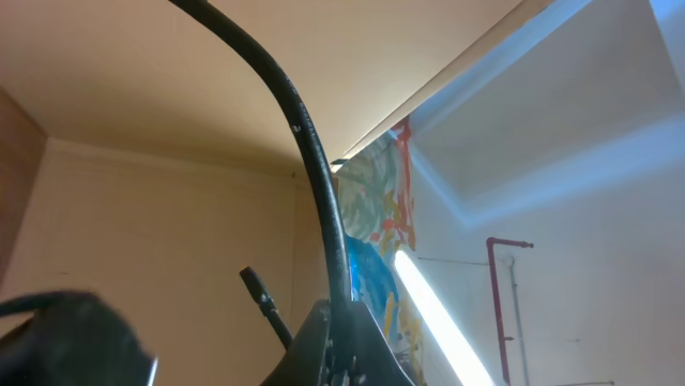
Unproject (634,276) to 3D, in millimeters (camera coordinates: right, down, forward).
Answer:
(1767, 497, 2083)

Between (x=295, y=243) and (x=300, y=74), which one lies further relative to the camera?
(x=295, y=243)

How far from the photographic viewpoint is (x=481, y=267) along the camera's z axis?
116.14 inches

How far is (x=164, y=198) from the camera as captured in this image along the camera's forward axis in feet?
2.983

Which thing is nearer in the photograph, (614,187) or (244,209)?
(244,209)

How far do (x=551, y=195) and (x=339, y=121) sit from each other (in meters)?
2.340

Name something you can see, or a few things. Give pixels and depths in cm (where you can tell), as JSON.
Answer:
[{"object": "ceiling", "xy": [161, 107], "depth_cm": 68.8}, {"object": "colourful sheet", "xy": [374, 214], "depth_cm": 264.6}, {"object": "short plug", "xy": [260, 295]}]

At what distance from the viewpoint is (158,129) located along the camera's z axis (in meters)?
0.781

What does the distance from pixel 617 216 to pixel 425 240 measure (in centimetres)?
127.9

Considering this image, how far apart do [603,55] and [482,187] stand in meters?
1.315

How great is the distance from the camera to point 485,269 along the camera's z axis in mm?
2956

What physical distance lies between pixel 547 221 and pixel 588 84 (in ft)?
3.266

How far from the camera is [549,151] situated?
2.465 m

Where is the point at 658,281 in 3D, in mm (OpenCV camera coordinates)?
(1824, 504, 1984)

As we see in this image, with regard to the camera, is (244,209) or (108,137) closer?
(108,137)

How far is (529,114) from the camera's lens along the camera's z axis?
2.352m

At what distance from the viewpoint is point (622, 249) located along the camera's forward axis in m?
2.134

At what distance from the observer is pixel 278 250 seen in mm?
991
